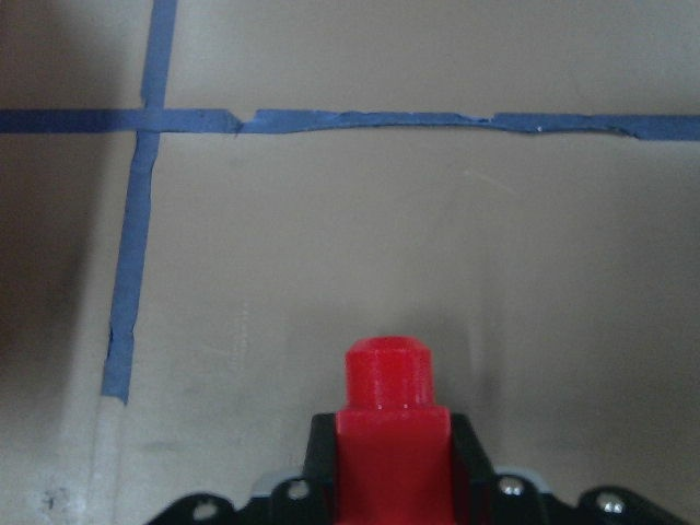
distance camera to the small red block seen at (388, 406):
0.141 meters
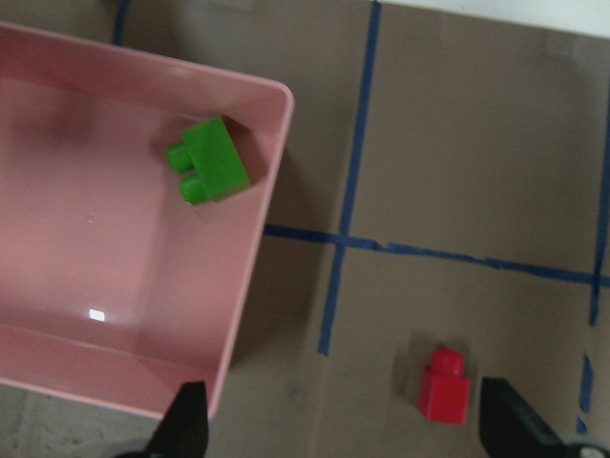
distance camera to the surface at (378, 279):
0.400 meters
